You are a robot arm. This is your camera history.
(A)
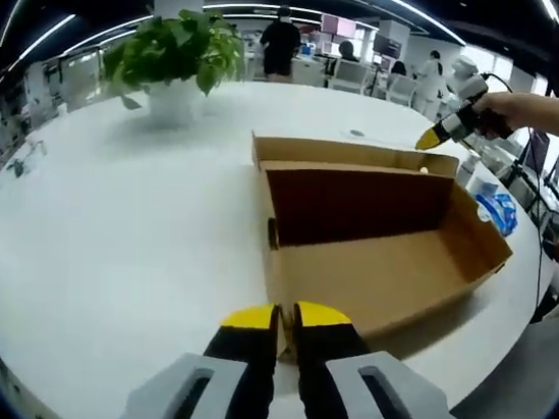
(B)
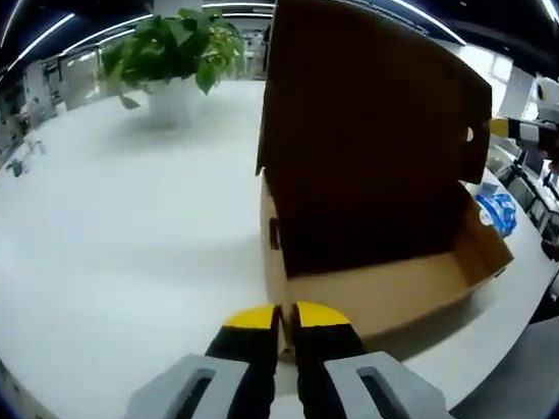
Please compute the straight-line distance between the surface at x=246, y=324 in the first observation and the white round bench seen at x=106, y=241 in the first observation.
The white round bench seen at x=106, y=241 in the first observation lies at a distance from the surface at x=246, y=324 in the first observation of about 255 mm.

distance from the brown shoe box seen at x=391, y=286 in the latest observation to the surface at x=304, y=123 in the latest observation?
The 3D distance between the brown shoe box seen at x=391, y=286 in the latest observation and the surface at x=304, y=123 in the latest observation comes to 181 mm.

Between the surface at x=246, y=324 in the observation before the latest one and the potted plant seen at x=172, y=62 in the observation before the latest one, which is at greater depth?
Between the surface at x=246, y=324 in the observation before the latest one and the potted plant seen at x=172, y=62 in the observation before the latest one, the greater distance from the camera belongs to the potted plant seen at x=172, y=62 in the observation before the latest one.

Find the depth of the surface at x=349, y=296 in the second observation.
In camera coordinates, the surface at x=349, y=296 in the second observation has a depth of 185 mm.

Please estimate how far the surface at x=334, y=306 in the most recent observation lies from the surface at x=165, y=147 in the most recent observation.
Measured in 3D, the distance from the surface at x=334, y=306 in the most recent observation to the surface at x=165, y=147 in the most recent observation is 415 mm.

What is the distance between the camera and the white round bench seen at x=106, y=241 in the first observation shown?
In camera coordinates, the white round bench seen at x=106, y=241 in the first observation shown has a depth of 217 mm.

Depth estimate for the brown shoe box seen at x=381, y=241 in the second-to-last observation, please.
The range from the camera to the brown shoe box seen at x=381, y=241 in the second-to-last observation is 262 mm.

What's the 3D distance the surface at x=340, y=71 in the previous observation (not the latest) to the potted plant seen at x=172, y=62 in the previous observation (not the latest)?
Taking depth into account, the surface at x=340, y=71 in the previous observation (not the latest) and the potted plant seen at x=172, y=62 in the previous observation (not the latest) are 2495 mm apart.

